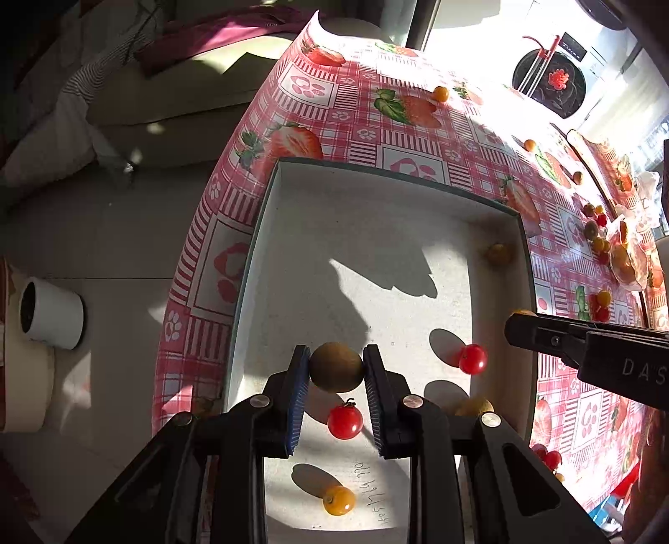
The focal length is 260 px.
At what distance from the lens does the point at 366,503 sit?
0.448 ft

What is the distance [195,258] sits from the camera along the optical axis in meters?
0.15

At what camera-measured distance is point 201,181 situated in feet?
2.84

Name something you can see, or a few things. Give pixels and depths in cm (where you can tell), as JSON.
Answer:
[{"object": "white tray", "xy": [376, 234], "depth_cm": 19.7}, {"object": "white cup", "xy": [50, 314]}, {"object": "yellow tomato", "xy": [339, 499], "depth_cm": 12.2}, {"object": "brown fruit", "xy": [499, 253], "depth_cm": 19.0}, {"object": "brown-green kiwi-like fruit", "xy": [335, 367], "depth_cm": 11.0}]

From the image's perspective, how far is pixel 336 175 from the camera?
183 mm

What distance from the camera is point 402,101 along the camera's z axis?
268 millimetres

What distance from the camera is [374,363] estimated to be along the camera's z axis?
0.10 metres

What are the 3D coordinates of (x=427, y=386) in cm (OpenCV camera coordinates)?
(6.5, 7.2, 16.7)

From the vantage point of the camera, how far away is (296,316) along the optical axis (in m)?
0.17

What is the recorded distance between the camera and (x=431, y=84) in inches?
11.56

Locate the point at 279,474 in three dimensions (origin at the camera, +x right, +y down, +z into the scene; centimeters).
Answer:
(-3.9, 12.9, 13.9)

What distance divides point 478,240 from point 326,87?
0.858ft

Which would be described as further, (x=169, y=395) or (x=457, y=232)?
(x=457, y=232)

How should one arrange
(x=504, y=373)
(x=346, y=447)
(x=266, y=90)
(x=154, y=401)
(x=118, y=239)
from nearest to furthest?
(x=154, y=401) → (x=346, y=447) → (x=504, y=373) → (x=266, y=90) → (x=118, y=239)

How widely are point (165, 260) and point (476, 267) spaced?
92.4 centimetres

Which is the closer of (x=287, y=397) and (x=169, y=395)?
(x=287, y=397)

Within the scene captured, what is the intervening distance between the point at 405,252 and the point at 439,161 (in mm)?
127

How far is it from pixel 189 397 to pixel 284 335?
0.08 m
